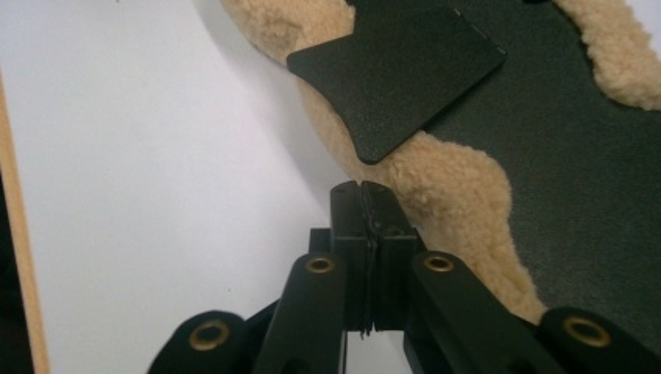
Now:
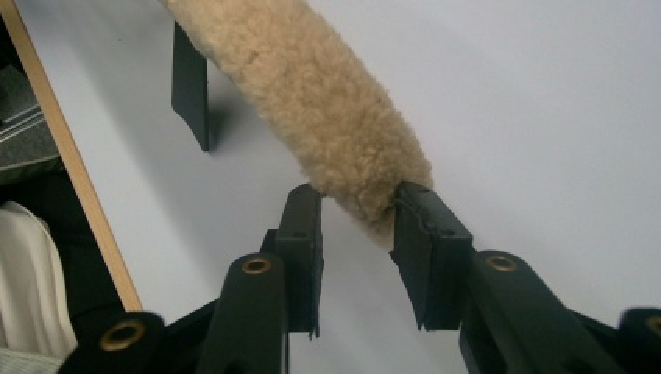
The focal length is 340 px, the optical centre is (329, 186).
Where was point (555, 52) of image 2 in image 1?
out of view
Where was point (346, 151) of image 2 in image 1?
moved
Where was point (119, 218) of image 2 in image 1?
[68, 342]
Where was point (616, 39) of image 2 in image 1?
out of view
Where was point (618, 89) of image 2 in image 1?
out of view
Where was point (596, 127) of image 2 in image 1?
out of view
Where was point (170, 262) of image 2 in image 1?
out of view
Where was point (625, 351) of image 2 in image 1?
on the gripper
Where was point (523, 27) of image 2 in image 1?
out of view
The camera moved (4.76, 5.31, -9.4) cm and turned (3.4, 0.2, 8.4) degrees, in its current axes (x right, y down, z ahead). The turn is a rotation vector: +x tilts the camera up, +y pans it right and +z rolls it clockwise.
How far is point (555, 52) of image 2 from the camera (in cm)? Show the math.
Match in image 1: out of view, so can't triangulate
Depth by eye ≈ 24.1 cm
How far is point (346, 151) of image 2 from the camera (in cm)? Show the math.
Match in image 1: it moved, so can't triangulate
Depth by eye ≈ 10.2 cm
